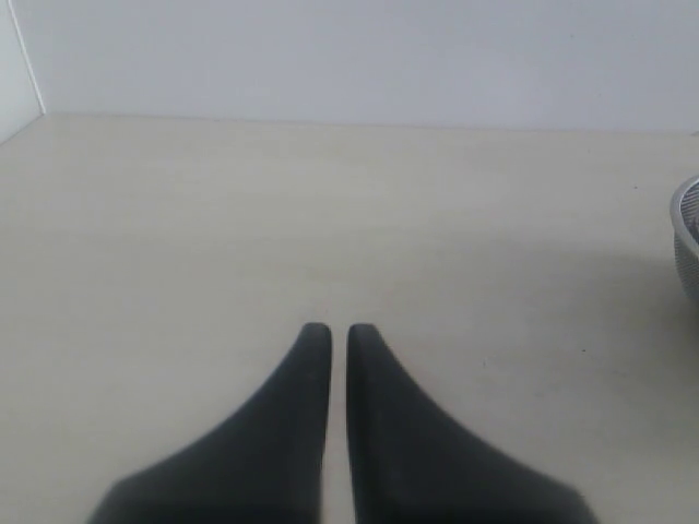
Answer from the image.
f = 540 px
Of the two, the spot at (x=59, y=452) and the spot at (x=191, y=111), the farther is the spot at (x=191, y=111).
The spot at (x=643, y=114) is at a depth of 63.4 cm.
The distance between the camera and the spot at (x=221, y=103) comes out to 67.9 cm.
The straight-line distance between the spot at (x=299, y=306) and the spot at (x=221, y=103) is 38.0 cm.
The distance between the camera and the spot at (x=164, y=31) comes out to 63.3 cm.
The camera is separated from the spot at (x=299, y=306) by 39.6 cm.
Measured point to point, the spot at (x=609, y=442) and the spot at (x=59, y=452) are 30.4 cm apart.
